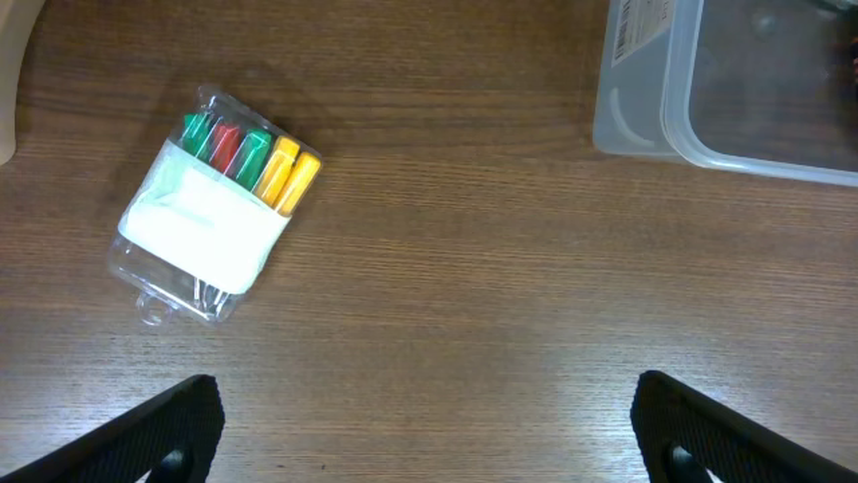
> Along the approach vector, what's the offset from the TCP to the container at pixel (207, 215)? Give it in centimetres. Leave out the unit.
12.8
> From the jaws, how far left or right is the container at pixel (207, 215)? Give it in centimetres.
11.0 left
